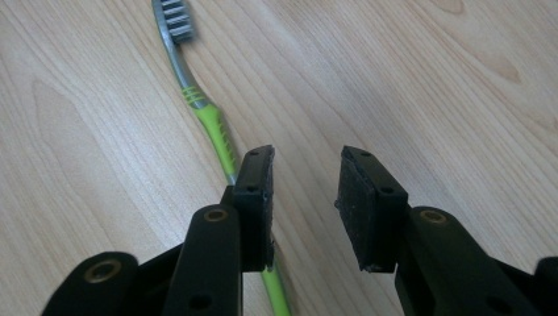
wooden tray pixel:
No wooden tray in this image.
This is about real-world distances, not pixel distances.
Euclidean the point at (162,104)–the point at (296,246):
4.1 inches.
